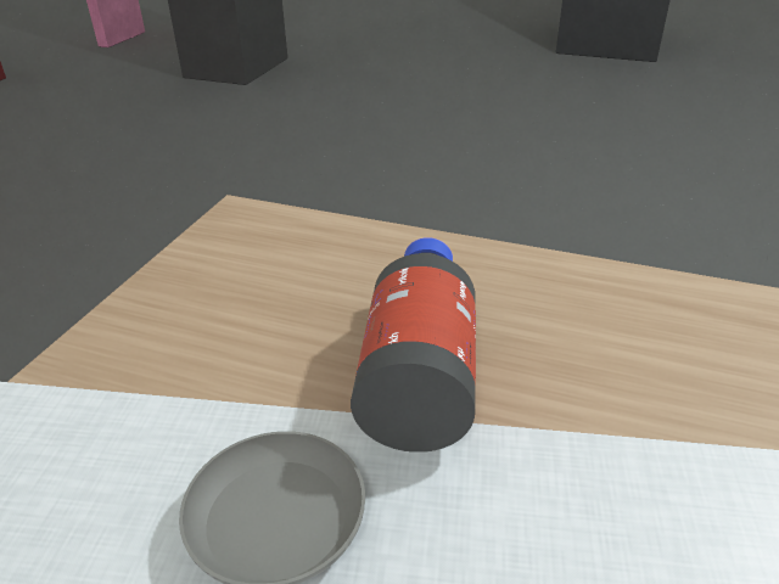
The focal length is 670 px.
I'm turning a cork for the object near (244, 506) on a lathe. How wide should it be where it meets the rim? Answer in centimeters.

About 8 centimeters.

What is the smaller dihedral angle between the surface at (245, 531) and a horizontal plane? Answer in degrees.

About 0 degrees.

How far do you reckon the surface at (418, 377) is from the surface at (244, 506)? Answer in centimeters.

About 10 centimeters.

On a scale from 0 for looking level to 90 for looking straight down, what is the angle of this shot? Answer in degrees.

About 36 degrees.

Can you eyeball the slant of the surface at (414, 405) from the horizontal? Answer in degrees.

About 90 degrees.

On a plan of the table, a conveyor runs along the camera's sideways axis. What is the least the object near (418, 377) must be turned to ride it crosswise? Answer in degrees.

About 7 degrees.

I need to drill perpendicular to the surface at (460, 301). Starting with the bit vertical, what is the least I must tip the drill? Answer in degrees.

About 45 degrees.

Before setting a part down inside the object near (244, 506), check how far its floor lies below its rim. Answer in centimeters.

About 1 centimeter.

